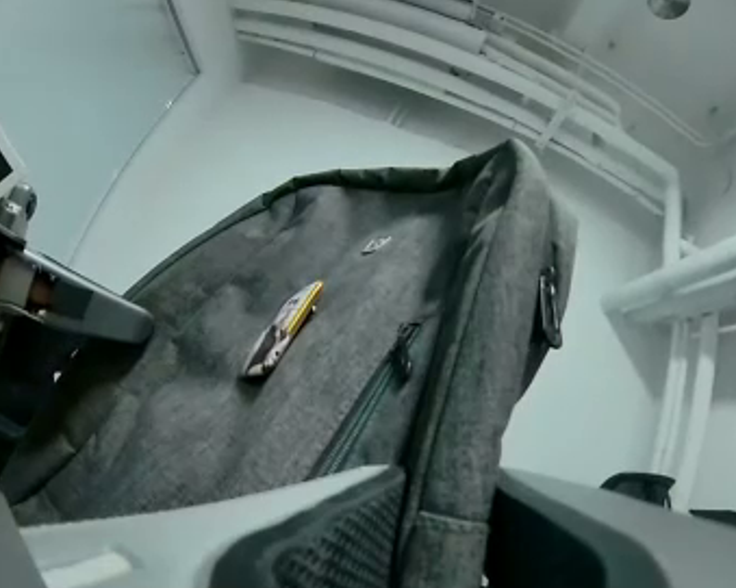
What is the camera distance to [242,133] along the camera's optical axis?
6.308ft

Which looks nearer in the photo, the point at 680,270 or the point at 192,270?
the point at 192,270

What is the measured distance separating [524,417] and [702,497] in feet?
3.222

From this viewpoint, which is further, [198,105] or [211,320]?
[198,105]

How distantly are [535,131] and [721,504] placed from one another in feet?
7.070

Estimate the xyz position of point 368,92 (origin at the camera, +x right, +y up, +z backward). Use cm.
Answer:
(-4.7, 132.9, -200.6)

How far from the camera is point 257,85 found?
2028 mm

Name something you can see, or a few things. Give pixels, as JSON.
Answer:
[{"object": "backpack", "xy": [315, 337]}]

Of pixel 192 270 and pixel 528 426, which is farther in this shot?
pixel 528 426

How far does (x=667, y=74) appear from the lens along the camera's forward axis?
1.263m

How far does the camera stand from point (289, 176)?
1838mm

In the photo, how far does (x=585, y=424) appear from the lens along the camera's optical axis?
1.460 meters

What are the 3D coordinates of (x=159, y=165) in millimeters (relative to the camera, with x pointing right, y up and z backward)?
(-1255, 743, -1809)

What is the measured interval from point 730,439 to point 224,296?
1901mm

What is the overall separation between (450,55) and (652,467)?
2.370 m

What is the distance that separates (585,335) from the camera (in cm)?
159.0

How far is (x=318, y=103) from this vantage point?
1979mm

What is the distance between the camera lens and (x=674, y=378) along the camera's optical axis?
119.2cm
